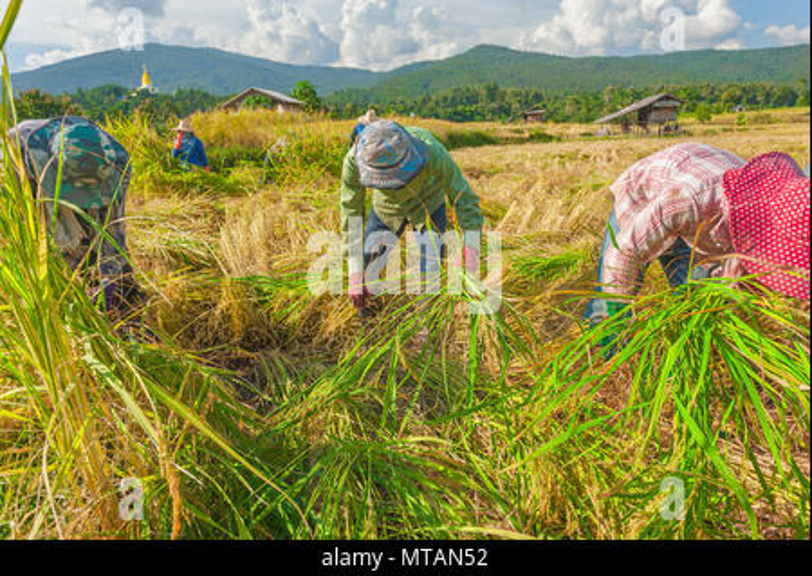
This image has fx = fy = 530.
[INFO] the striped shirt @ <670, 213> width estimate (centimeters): 54
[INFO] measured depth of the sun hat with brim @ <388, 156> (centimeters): 235
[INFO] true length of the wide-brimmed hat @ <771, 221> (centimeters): 38
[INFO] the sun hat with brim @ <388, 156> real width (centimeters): 32
